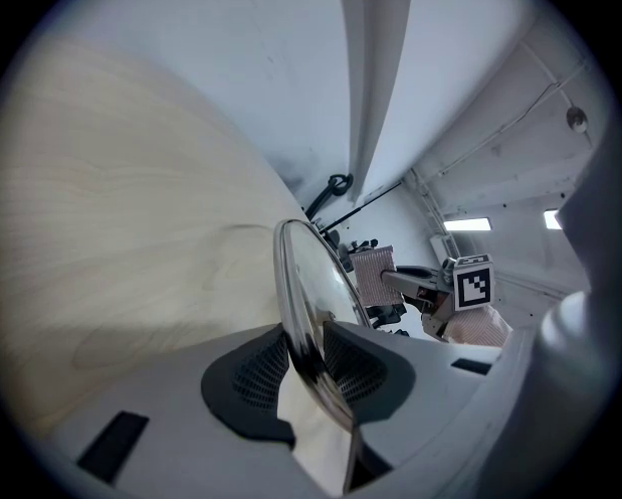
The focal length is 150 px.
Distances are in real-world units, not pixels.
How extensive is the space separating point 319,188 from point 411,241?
3.165m

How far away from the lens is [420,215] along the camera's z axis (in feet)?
11.481

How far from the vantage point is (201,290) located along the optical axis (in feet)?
0.332

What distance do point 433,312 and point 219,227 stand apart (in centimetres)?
34.6

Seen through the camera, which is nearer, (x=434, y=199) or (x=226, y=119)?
(x=226, y=119)

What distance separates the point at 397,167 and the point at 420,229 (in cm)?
221.9

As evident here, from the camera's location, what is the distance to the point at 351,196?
3.073m

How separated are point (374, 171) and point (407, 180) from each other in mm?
2532

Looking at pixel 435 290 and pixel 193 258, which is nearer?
pixel 193 258

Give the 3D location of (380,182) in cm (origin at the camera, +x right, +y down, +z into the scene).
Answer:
(125.1, -119.5, 246.0)

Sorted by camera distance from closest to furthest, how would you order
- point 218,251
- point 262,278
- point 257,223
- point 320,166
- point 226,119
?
point 218,251 < point 262,278 < point 257,223 < point 226,119 < point 320,166

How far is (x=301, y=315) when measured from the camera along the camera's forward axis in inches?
3.89

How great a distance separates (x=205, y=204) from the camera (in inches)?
5.86

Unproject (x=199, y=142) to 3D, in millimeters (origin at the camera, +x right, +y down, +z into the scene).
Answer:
(-188, -180, 186)

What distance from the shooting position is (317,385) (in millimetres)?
77

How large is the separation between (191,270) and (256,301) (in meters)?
0.073

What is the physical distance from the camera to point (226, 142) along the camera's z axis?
292 millimetres

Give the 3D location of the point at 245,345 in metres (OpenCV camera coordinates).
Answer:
(-0.036, 0.054, 0.073)

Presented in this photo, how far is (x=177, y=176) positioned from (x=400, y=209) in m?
4.409

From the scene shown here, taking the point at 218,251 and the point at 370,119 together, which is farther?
the point at 370,119

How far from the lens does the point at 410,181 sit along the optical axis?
327.1 centimetres

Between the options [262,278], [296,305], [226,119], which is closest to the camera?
[296,305]

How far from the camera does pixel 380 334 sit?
0.080 metres
